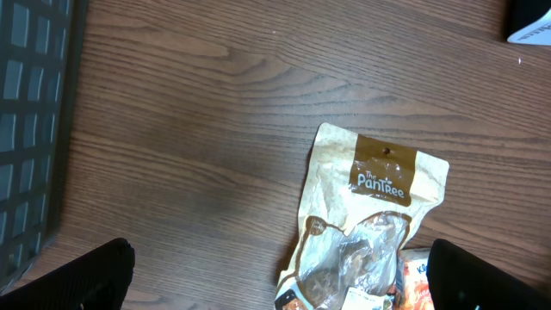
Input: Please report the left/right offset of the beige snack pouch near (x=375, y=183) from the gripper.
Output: 10.2 cm to the right
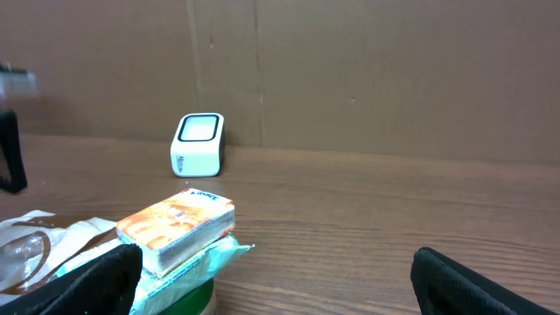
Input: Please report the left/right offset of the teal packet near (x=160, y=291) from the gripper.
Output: 7.7 cm to the left
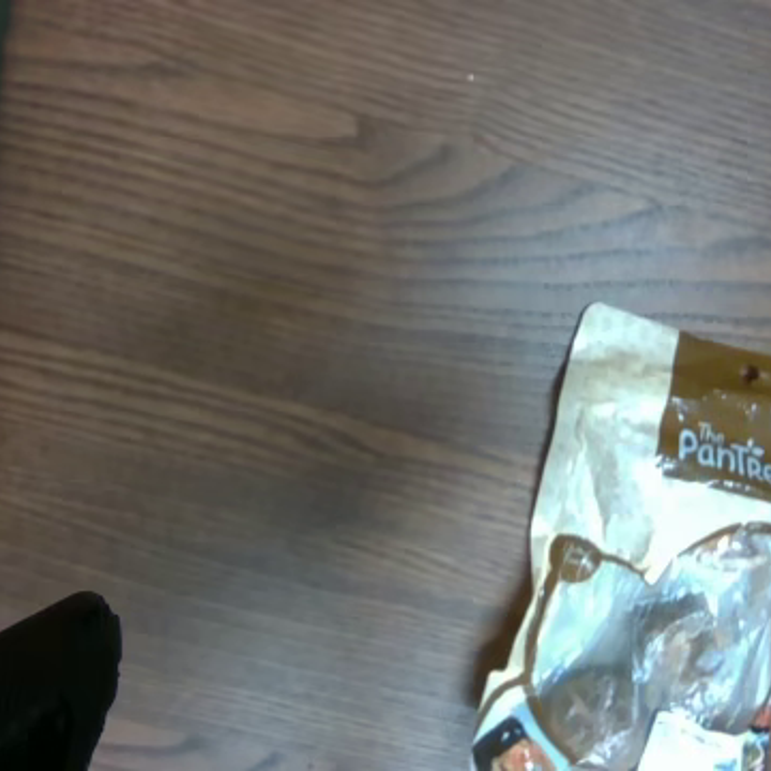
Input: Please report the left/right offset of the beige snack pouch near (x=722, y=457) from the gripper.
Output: 10.4 cm to the right
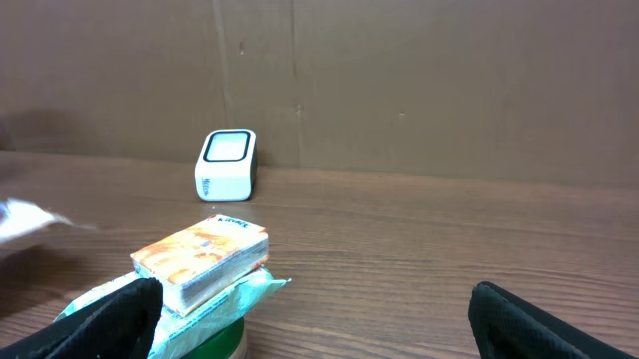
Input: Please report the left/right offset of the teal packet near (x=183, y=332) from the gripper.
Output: 7.7 cm to the left
